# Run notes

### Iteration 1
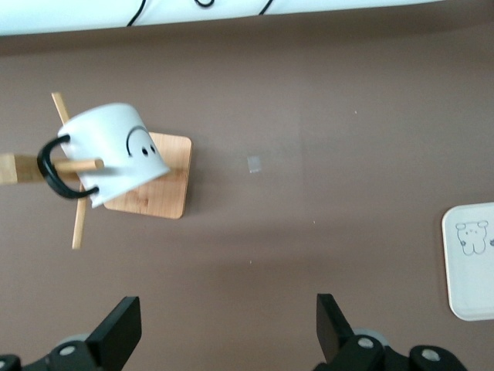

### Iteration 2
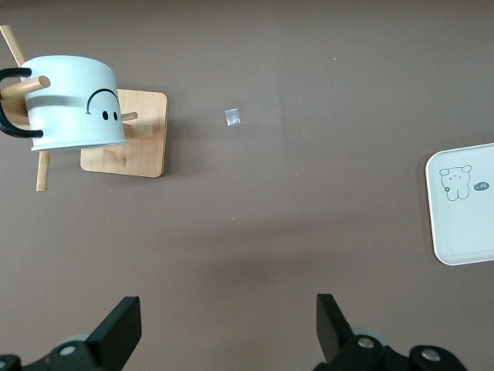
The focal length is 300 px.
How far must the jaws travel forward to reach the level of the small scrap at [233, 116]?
Around 41.1 centimeters

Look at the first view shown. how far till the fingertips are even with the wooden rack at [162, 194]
Around 41.4 centimeters

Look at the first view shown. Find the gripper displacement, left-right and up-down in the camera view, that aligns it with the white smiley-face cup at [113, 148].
Left: 12.9 centimeters, up: 9.1 centimeters

